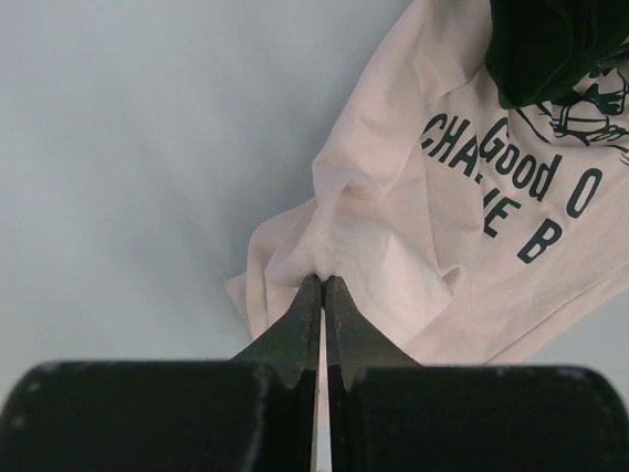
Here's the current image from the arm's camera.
What depth would a depth sensor at the camera report for pixel [2, 23], in cm? 31.2 centimetres
Estimate, in the real 3D scene, the distance from pixel [19, 302] to pixel [34, 366]. In cm, please. 4.8 centimetres
Depth reading at pixel [265, 64], in cm? 28.8 centimetres
Pixel [48, 111] — depth, in cm? 30.9 centimetres
i need the depth for pixel [19, 302]
In cm, please. 31.9 centimetres
